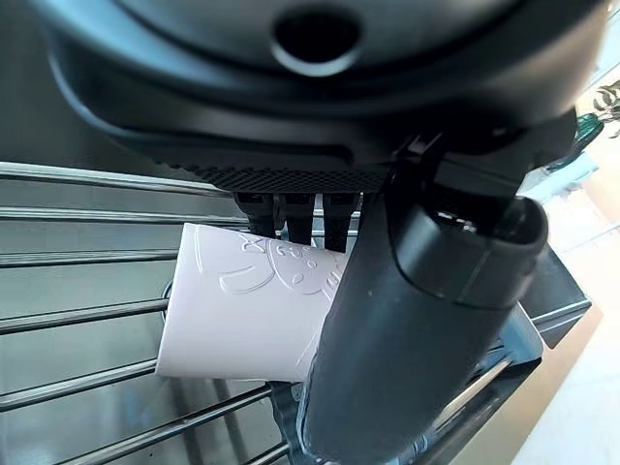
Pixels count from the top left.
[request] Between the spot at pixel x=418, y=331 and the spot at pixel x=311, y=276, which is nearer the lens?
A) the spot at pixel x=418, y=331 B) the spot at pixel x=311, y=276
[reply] A
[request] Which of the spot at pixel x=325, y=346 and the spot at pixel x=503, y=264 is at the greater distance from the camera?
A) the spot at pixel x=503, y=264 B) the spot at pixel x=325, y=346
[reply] B
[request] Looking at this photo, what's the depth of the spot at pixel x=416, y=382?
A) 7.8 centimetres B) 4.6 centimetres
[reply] A
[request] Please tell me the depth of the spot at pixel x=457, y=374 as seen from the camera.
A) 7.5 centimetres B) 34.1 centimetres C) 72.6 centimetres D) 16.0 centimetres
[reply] A
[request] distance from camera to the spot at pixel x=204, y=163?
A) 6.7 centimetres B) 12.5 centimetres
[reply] A
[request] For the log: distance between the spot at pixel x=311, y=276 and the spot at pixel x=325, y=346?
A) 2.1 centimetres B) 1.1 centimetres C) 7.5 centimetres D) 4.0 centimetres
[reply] D
